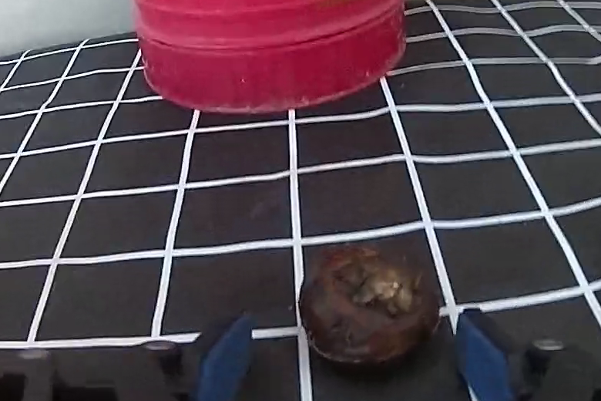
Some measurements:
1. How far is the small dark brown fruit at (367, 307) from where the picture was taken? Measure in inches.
5.7in
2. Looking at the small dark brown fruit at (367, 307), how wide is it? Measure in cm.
3.7cm
